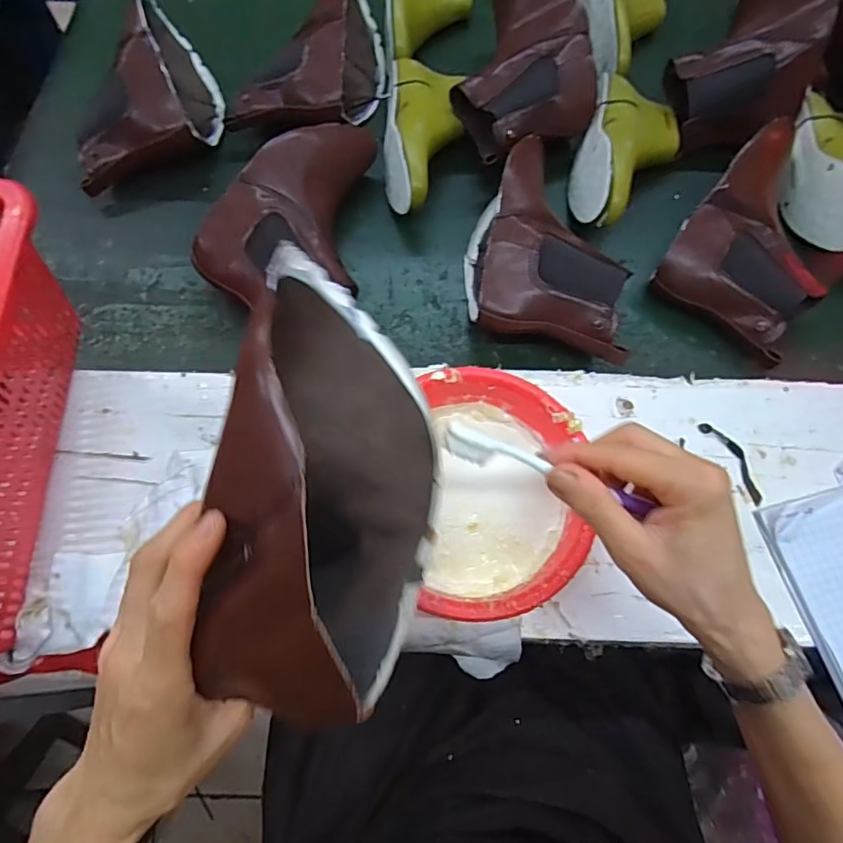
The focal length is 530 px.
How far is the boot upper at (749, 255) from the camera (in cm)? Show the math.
Opposite edges: (792, 120), (667, 298)
Real size ≈ 23.5 cm
Apparent size = √((792 - 667)² + (298 - 120)²) = 218 px
Depth = focal length · real size / apparent size = 530 · 23.5 / 218 = 57.1 cm
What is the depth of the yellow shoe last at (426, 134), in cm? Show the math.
Opposite edges: (419, 62), (403, 215)
Real size ≈ 18.6 cm
Apparent size = √((419 - 403)² + (215 - 62)²) = 154 px
Depth = focal length · real size / apparent size = 530 · 18.6 / 154 = 64.0 cm
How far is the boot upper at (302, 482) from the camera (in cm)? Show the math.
Opposite edges: (323, 267), (217, 700)
Real size ≈ 23.5 cm
Apparent size = √((323 - 217)² + (700 - 267)²) = 446 px
Depth = focal length · real size / apparent size = 530 · 23.5 / 446 = 27.9 cm
